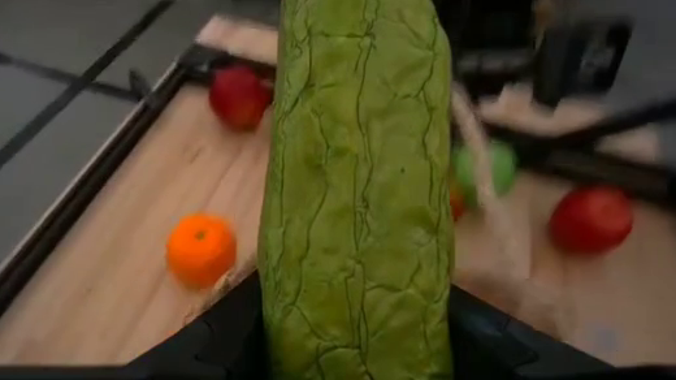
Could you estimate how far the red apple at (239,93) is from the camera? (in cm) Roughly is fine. 56
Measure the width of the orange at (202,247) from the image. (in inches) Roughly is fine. 3
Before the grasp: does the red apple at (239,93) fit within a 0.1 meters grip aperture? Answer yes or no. yes
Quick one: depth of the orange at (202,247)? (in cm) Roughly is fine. 42
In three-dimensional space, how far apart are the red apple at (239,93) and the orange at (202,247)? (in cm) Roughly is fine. 24
